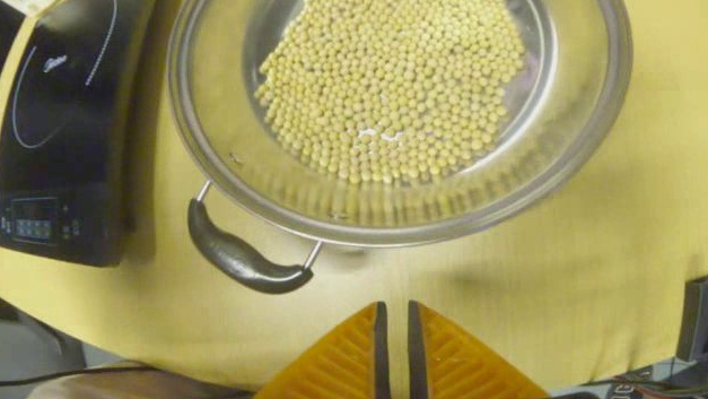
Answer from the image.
Which has the larger distance to the camera, pixel <369, 322> or the pot at <571, 86>? -> The pot at <571, 86>
Can you measure the pot at <571, 86> to pixel <105, 137>? (Unit: mm) -> Approximately 355 mm
Along the viewing direction, how far away is pixel <225, 141>? (Unit: mm) -> Approximately 220 mm
How far is pixel <558, 87> away from pixel <439, 31>? (Unit: mm) -> Approximately 100 mm
distance camera pixel <105, 137>
(Unit: mm) -> Approximately 252 mm
quick check: pixel <558, 87> or pixel <439, 31> closer to cam? -> Pixel <558, 87>
Say the depth of pixel <165, 129>. (Unit: mm) -> Approximately 298 mm
